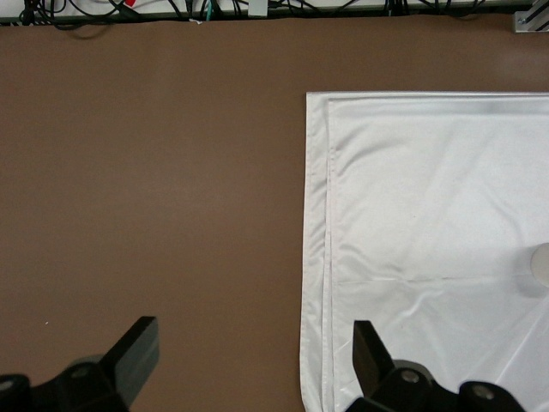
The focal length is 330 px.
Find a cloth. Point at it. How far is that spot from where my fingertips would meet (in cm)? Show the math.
Where the fingertips would meet: pixel (256, 335), depth ≈ 16.4 cm
Cloth: pixel (425, 223), depth ≈ 64.0 cm
Forward = object depth - fingertip depth = 64.0 - 16.4 = 47.6 cm
Right of the fingertips ≈ 29.8 cm
Down from the fingertips ≈ -3.5 cm
Distance = √(forward² + right² + down²) = √(47.6² + 29.8² + (-3.5)²) = 56.3 cm
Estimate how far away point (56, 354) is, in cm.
66.6
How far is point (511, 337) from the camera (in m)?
0.627
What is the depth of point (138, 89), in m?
0.675
